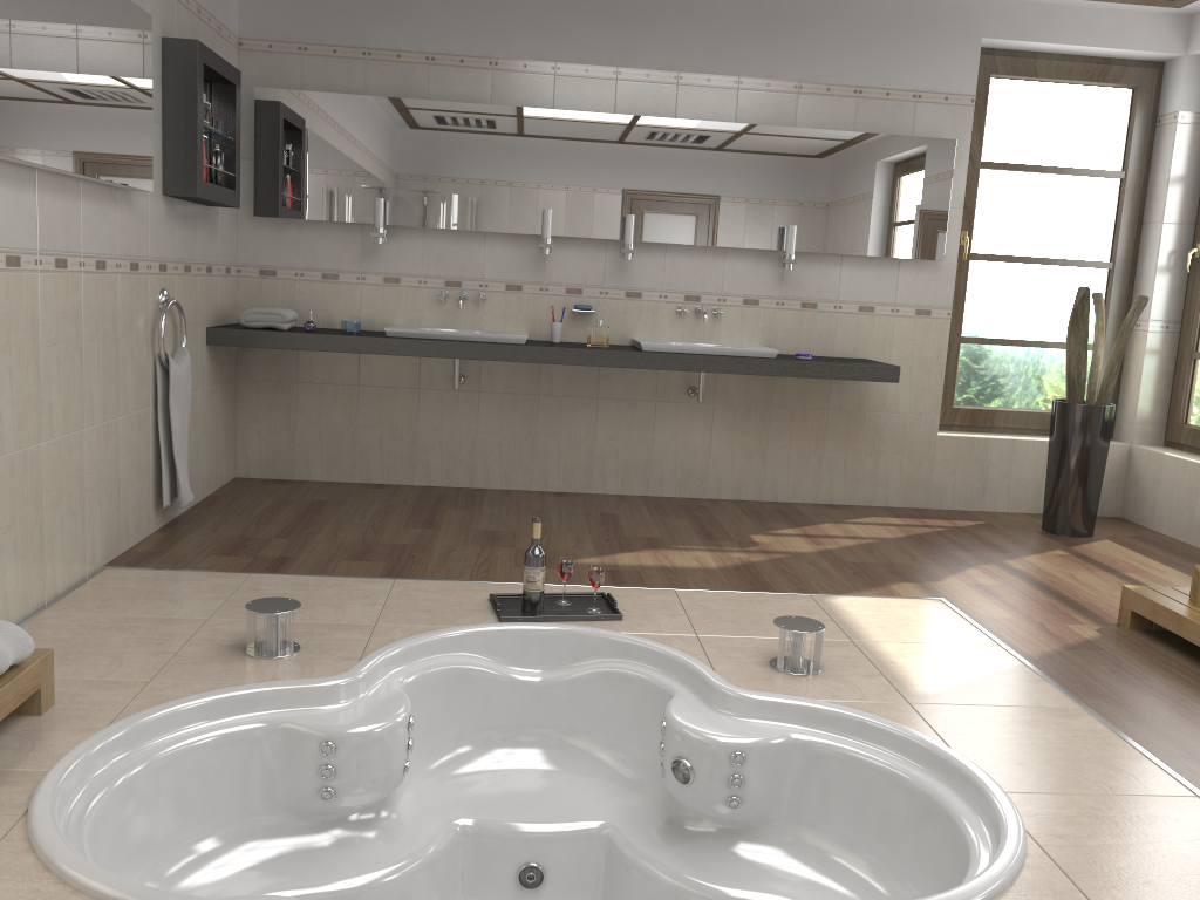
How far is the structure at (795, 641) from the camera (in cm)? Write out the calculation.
Edges: (798, 615), (798, 674)
True size ≈ 17.1 cm
Size in the image = 674 − 615 = 59 px
Focal length ≈ 1040 px
Depth = focal length × true size ÷ size in the image = 1040 × 17.1 ÷ 59 = 301.4 cm
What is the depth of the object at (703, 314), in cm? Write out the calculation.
Edges: (676, 312), (723, 314)
True size ≈ 23.8 cm
Size in the image = √((723 − 676)² + (314 − 312)²) = 47 px
Depth = focal length × true size ÷ size in the image = 1040 × 23.8 ÷ 47 = 526.6 cm
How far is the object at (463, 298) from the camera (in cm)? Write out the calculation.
Edges: (436, 297), (486, 299)
True size ≈ 24.3 cm
Size in the image = √((486 − 436)² + (299 − 297)²) = 50 px
Depth = focal length × true size ÷ size in the image = 1040 × 24.3 ÷ 50 = 505.4 cm
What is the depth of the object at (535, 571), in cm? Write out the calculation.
Edges: (536, 516), (533, 613)
True size ≈ 31.6 cm
Size in the image = √((536 − 533)² + (613 − 516)²) = 97 px
Depth = focal length × true size ÷ size in the image = 1040 × 31.6 ÷ 97 = 338.8 cm
